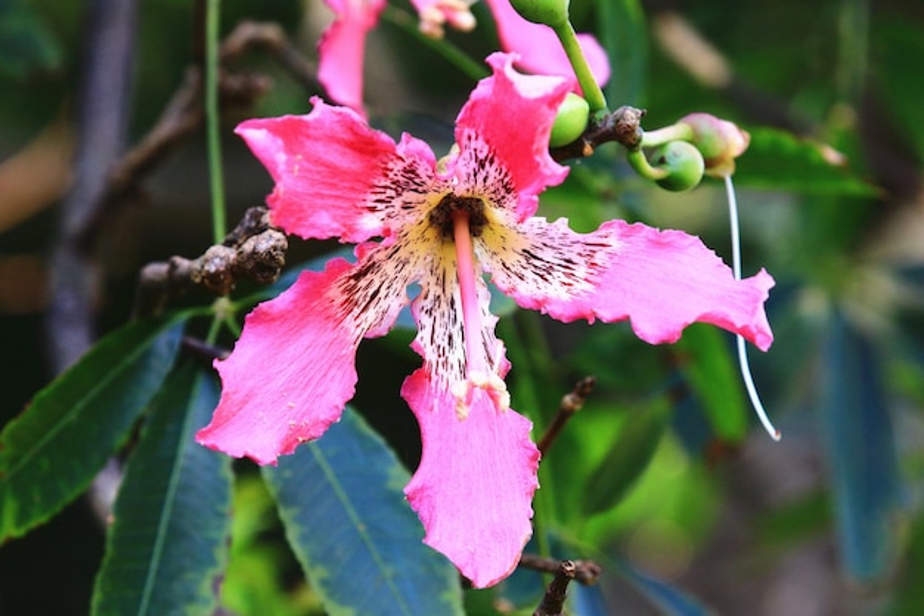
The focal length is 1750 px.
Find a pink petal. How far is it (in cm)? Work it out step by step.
Position in the image: (626, 278)
Edge pixels: (481, 248), (762, 305)
Apparent size = sqrt((762 - 481)^2 + (305 - 248)^2) = 287 px
Physical size: about 6.4 cm
Distance from the camera = focal length * physical size / apparent size = 1750 * 6.4 / 287 = 39.0 cm
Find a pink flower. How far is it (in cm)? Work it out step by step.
Position in the image: (449, 302)
Edge pixels: (219, 368), (768, 275)
Apparent size = sqrt((768 - 219)^2 + (368 - 275)^2) = 557 px
Physical size: about 12.2 cm
Distance from the camera = focal length * physical size / apparent size = 1750 * 12.2 / 557 = 38.3 cm
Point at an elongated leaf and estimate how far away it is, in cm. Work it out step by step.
Position in the image: (858, 452)
Edge pixels: (840, 316), (870, 579)
Apparent size = sqrt((870 - 840)^2 + (579 - 316)^2) = 265 px
Physical size: about 9.6 cm
Distance from the camera = focal length * physical size / apparent size = 1750 * 9.6 / 265 = 63.4 cm
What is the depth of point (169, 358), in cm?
44.3
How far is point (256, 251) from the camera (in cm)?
36.6
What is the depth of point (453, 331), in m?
0.405
